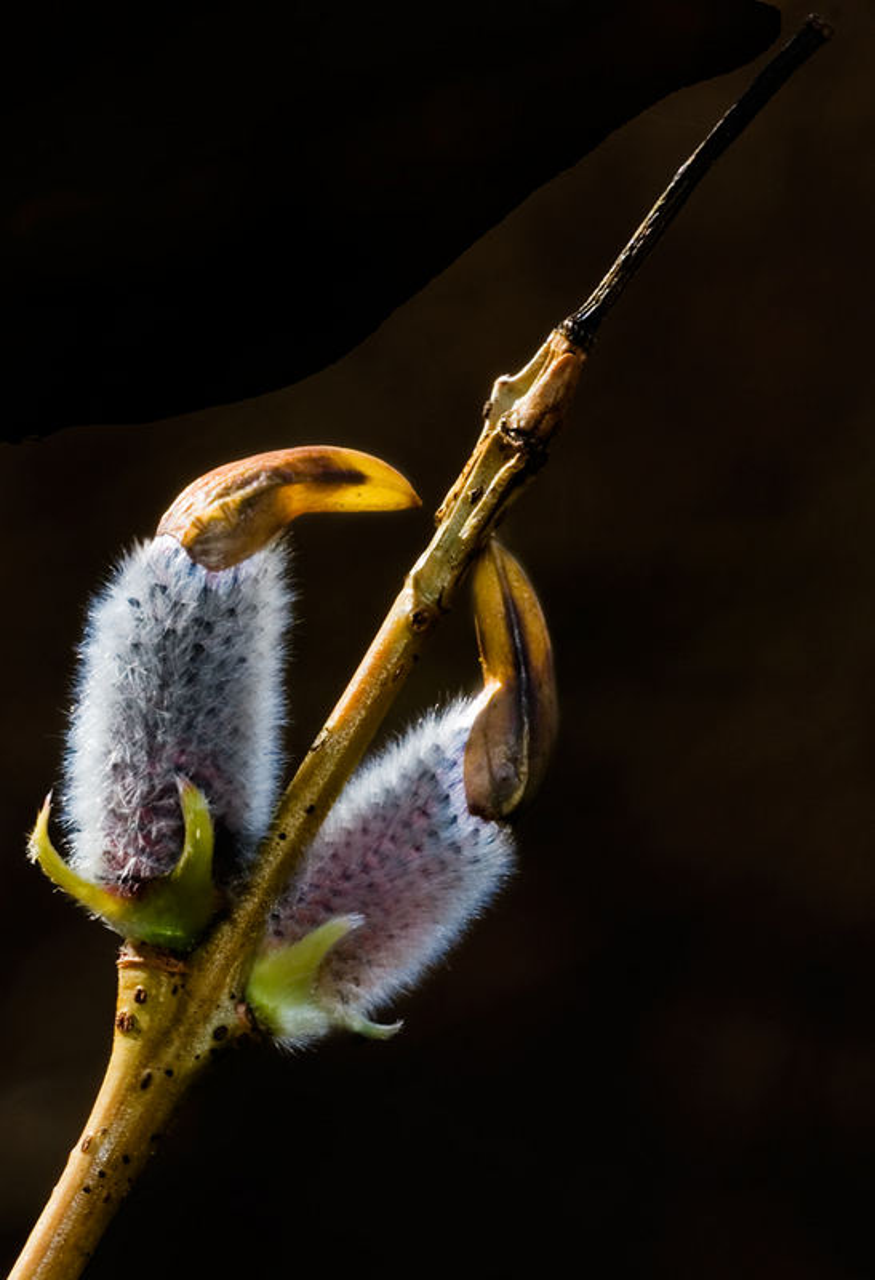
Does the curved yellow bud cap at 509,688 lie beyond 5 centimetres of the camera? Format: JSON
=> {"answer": true}
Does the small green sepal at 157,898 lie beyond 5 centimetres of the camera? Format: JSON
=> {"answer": true}
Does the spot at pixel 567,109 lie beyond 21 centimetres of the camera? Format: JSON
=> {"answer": false}
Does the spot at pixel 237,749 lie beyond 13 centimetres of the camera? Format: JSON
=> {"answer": false}
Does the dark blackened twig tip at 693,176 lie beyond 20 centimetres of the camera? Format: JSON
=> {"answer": false}
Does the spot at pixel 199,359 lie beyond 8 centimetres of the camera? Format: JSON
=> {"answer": true}
